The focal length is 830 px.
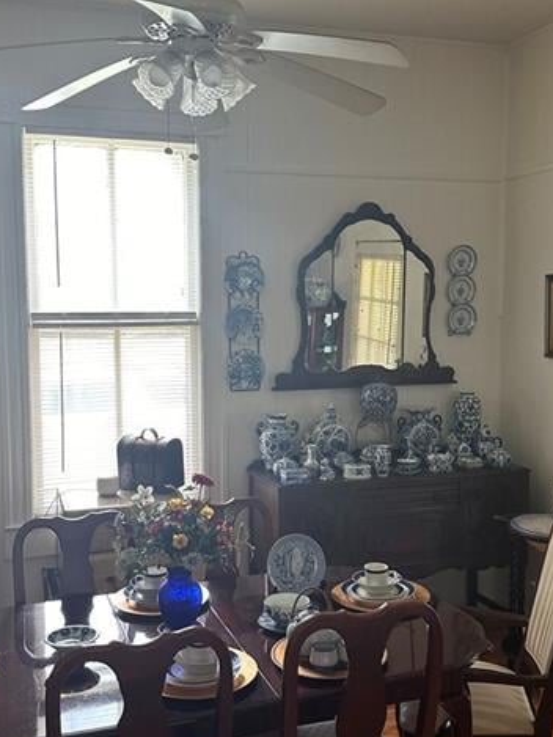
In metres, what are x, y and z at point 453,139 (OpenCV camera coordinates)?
(0.97, -1.25, 4.59)

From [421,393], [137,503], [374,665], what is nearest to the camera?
[374,665]

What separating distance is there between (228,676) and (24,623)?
101cm

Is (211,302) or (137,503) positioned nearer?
(137,503)

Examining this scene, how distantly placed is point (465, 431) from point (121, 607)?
2.40m

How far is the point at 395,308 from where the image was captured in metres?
4.54

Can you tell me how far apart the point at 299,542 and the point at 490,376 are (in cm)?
237

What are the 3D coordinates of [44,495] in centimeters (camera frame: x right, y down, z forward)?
(-112, 62, 400)

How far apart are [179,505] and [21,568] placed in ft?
2.83

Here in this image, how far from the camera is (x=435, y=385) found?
4.66m

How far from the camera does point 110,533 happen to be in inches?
152

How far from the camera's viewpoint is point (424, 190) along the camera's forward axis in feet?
15.0

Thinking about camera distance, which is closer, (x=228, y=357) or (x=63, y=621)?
(x=63, y=621)

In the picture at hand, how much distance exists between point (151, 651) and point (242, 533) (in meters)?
1.62

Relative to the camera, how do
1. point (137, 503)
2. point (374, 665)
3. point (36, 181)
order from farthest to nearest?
point (36, 181) → point (137, 503) → point (374, 665)

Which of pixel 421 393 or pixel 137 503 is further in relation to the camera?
pixel 421 393

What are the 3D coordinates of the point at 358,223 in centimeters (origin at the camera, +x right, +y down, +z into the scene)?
(44, -76, 443)

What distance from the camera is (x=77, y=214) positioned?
13.0 ft

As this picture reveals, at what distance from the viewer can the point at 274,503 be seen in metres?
3.97

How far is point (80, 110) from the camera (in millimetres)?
3904

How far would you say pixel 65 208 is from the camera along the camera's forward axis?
3948mm

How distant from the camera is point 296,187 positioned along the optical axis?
4.32 m

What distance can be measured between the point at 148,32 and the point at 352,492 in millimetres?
2511
